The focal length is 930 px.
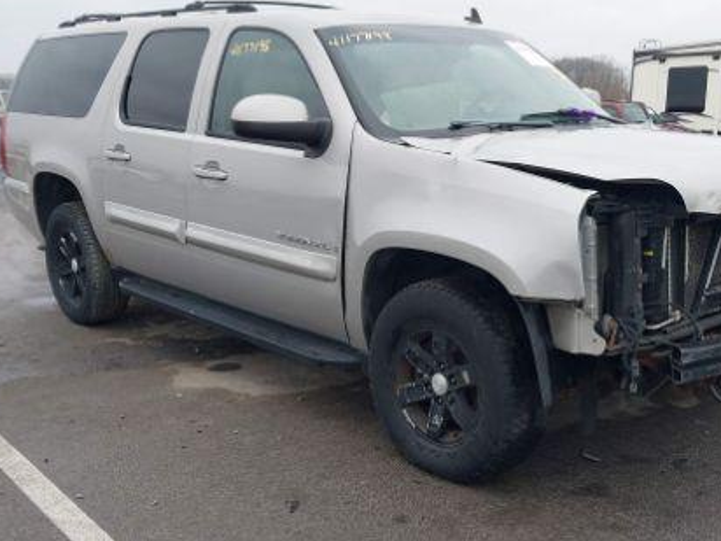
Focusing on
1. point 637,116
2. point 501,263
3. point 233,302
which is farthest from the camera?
point 637,116

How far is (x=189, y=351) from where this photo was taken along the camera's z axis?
5.86 metres

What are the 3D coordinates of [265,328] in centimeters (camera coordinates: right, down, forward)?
(-48, 29, 469)

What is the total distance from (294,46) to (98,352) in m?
2.48

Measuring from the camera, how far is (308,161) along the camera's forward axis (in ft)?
13.7

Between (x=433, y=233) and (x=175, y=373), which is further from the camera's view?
(x=175, y=373)

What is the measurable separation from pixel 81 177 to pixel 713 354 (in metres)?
4.07

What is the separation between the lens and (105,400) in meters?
4.95

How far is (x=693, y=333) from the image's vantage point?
3455 millimetres

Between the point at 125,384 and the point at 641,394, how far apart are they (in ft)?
9.47

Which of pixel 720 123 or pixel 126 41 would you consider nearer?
pixel 126 41

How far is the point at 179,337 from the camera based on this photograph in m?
6.19

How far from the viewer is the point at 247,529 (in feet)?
11.4

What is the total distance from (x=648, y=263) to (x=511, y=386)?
26.4 inches

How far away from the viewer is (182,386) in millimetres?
5166

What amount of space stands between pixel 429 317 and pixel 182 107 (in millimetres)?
2110

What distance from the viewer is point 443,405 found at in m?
3.79

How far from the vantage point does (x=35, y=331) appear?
637 centimetres

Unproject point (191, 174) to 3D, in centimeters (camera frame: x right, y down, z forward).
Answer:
(-87, -50, 489)

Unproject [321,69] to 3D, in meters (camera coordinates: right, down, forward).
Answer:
(-0.18, -0.91, 4.28)

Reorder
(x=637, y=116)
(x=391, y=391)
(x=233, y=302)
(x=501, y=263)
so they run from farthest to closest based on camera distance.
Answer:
(x=637, y=116) → (x=233, y=302) → (x=391, y=391) → (x=501, y=263)

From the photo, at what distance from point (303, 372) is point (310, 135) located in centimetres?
178

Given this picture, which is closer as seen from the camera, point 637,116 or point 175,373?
point 175,373
